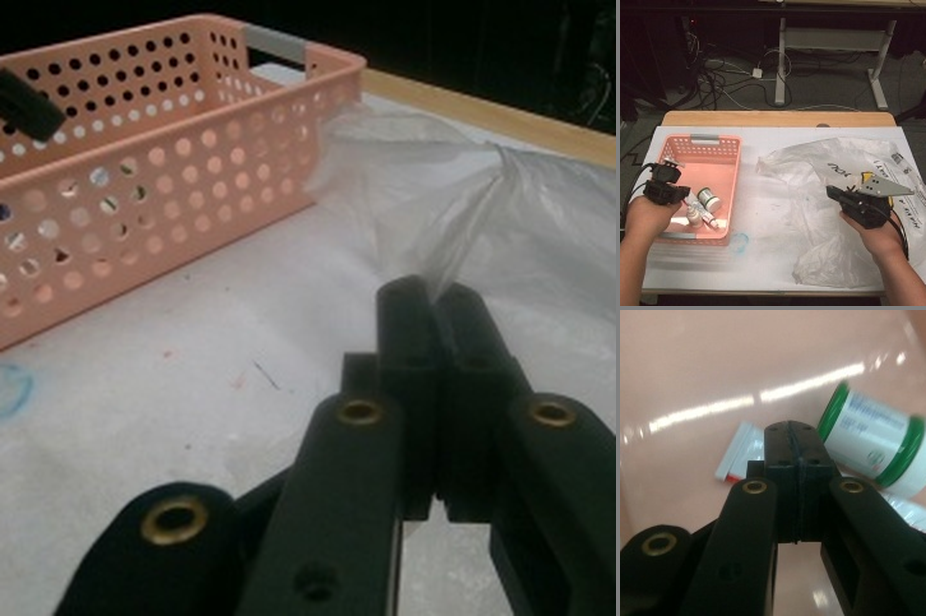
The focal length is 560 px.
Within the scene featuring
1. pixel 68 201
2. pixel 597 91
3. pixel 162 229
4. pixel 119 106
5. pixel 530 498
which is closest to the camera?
pixel 530 498

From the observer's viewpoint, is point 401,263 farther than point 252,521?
Yes

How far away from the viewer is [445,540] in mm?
181

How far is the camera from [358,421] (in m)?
0.07

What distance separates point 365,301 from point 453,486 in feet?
0.70

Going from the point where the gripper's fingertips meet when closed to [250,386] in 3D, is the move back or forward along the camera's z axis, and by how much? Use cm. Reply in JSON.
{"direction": "forward", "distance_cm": 14.4}

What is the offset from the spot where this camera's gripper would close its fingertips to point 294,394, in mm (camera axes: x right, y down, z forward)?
(-29, 31, 136)

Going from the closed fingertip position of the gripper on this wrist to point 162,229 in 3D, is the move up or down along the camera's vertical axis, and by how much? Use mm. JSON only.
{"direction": "up", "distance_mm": 49}

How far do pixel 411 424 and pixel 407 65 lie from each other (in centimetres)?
149.1

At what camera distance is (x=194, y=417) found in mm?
245

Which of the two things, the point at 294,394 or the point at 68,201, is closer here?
the point at 294,394

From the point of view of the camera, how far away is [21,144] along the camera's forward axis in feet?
1.45

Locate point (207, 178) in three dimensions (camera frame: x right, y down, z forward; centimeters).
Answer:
(-5.4, -7.1, 31.3)

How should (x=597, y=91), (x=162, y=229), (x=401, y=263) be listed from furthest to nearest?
(x=597, y=91) > (x=162, y=229) > (x=401, y=263)

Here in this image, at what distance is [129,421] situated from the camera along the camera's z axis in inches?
9.78

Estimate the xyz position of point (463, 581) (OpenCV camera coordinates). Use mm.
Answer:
(48, 85, 169)

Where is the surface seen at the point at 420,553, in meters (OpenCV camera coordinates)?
(0.036, 0.080, 0.179)

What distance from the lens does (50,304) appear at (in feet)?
0.97

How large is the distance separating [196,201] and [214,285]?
4.8 centimetres

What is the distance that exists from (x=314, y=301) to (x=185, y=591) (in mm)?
248

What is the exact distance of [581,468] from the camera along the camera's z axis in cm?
5.8

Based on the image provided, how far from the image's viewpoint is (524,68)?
1.40 m

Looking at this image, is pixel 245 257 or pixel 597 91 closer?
pixel 245 257

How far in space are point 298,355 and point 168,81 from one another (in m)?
0.32

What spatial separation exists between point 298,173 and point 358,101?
0.06m

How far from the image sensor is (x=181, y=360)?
0.27 meters

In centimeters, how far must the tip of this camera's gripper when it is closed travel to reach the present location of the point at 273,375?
15.3
